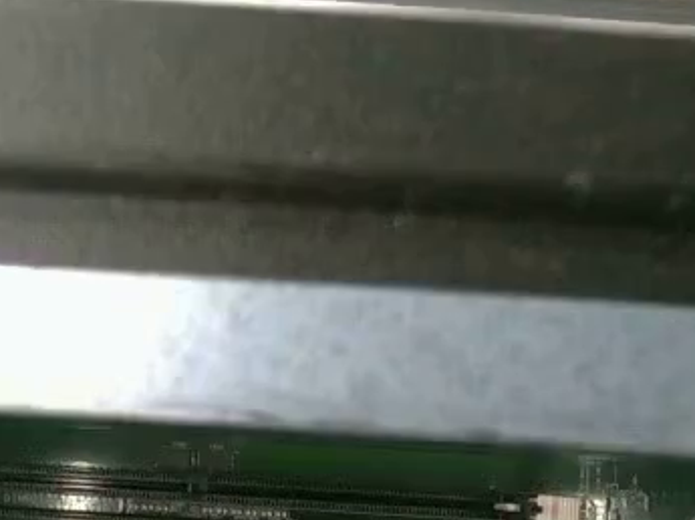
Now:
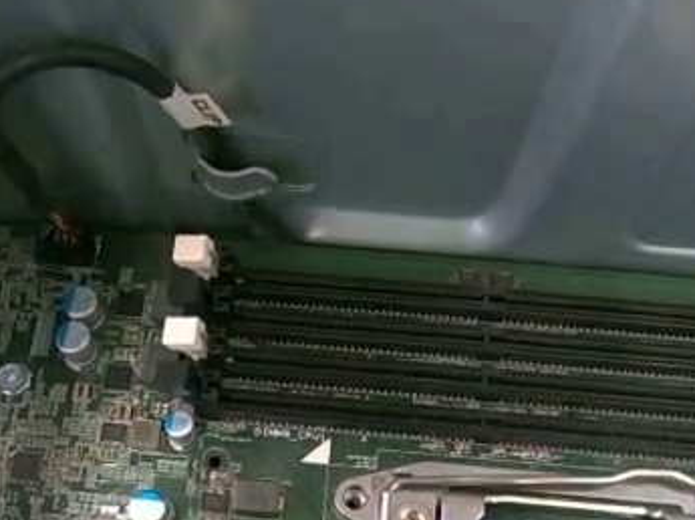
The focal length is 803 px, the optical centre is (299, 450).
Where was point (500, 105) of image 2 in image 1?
hidden
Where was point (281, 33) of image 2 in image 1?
out of view
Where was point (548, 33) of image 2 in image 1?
hidden
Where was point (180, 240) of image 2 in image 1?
out of view
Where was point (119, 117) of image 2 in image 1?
out of view
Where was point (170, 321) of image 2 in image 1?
out of view
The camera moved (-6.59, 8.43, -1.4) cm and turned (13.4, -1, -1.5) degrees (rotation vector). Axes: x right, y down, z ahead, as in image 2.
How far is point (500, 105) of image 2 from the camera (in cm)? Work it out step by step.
In image 1: hidden, so can't triangulate
Depth by eye ~ 15.1 cm
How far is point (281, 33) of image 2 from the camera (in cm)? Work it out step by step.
In image 1: out of view, so can't triangulate
Depth by eye ~ 13.9 cm
